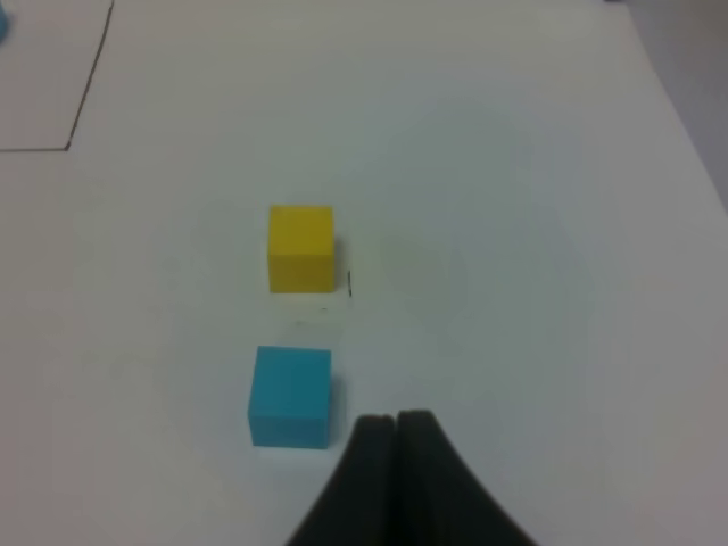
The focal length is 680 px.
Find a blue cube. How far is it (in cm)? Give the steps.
Pixel: (291, 380)
Edge pixels: (287, 446), (291, 348)
Size in pixels = sqrt((291 - 287)^2 + (446 - 348)^2) = 98 px
True size: about 5.2 cm
Depth = focal length * true size / size in pixels = 680 * 5.2 / 98 = 36.1 cm
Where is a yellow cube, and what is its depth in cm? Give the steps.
Pixel: (299, 230)
Edge pixels: (301, 206), (301, 291)
Size in pixels = 291 - 206 = 85 px
True size: about 5.4 cm
Depth = focal length * true size / size in pixels = 680 * 5.4 / 85 = 43.2 cm
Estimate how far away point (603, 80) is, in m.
0.592
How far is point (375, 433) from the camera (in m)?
0.106
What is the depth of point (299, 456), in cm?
36.9
